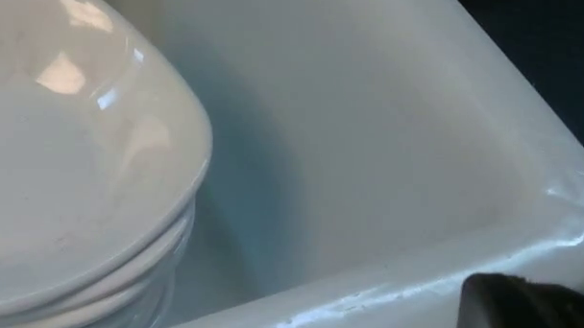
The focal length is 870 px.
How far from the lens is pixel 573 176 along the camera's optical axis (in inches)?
8.72

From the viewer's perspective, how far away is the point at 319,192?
29.0 centimetres

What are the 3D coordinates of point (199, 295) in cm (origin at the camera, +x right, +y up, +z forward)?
(-3.5, -5.0, 33.1)

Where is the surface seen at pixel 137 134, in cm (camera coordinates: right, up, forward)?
(-4.9, 0.9, 27.4)

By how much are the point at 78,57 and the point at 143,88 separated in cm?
2.8

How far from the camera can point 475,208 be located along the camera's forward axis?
0.757 feet

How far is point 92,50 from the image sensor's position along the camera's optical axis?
0.942 feet

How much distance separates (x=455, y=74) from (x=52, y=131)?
130mm

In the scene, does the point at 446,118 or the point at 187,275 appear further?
the point at 187,275

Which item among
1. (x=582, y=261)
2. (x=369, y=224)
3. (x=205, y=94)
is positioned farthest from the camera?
(x=205, y=94)

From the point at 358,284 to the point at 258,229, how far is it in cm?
14.0

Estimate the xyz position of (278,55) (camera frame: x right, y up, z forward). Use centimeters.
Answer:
(-0.5, 3.7, 29.6)

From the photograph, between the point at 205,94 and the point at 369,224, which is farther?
the point at 205,94

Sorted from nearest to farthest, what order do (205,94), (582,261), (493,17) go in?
1. (582,261)
2. (205,94)
3. (493,17)

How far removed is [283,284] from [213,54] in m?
0.092

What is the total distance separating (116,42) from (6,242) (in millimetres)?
77

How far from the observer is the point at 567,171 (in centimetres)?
22.2

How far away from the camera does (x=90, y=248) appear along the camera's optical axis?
0.240 metres

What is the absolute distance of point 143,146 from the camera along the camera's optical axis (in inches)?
10.69

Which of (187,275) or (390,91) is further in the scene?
(187,275)

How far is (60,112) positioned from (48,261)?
6.2 cm

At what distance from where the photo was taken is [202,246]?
344mm

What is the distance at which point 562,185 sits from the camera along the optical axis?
0.718ft
